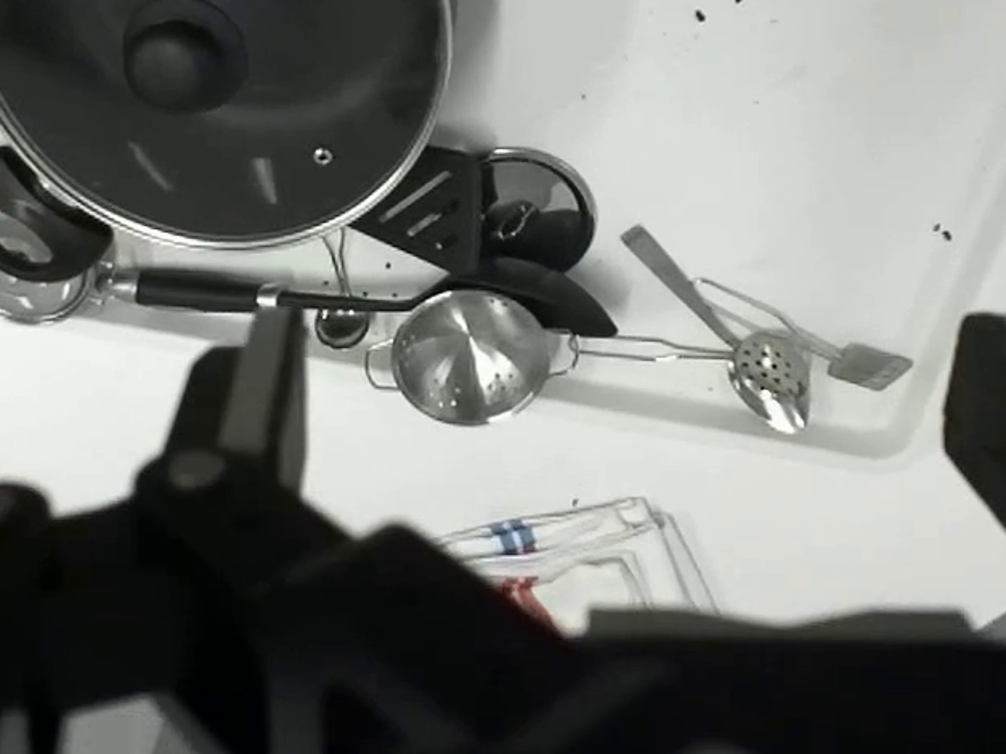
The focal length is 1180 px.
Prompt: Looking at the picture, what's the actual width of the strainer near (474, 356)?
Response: Approximately 8.7 cm.

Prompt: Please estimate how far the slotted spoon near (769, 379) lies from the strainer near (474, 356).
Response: My estimate is 17.9 cm.

